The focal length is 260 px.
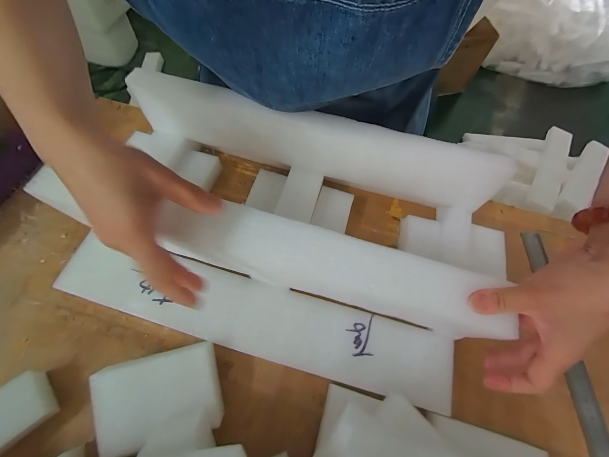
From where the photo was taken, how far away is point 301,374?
0.315 meters

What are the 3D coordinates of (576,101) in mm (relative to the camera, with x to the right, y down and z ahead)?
(1586, -739, 1521)

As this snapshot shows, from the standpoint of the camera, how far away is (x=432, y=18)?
0.158 metres

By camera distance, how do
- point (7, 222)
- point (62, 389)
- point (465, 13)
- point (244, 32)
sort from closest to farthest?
point (465, 13)
point (244, 32)
point (62, 389)
point (7, 222)

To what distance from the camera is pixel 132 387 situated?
26.9 cm

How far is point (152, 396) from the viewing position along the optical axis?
0.269 metres

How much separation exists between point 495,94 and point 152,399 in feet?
6.695

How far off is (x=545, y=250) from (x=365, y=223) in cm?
27.0

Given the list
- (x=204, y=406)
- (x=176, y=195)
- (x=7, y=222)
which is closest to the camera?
(x=176, y=195)

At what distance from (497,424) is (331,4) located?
17.31 inches

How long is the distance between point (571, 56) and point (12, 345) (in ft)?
7.891

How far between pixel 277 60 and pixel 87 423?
1.352 ft

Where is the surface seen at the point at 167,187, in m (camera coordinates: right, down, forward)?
(-0.110, -0.033, 0.209)

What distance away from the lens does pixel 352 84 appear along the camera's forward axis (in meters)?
0.209

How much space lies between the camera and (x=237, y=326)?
307 mm

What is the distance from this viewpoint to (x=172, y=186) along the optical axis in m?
0.211

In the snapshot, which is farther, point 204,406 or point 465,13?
point 204,406

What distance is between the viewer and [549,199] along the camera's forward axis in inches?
36.95

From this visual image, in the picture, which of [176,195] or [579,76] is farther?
[579,76]

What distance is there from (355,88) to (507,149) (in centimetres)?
124.7

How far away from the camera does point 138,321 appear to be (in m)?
0.331

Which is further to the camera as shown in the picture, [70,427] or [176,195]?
[70,427]

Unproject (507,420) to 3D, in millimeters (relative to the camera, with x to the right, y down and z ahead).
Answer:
(237, 223, 303)
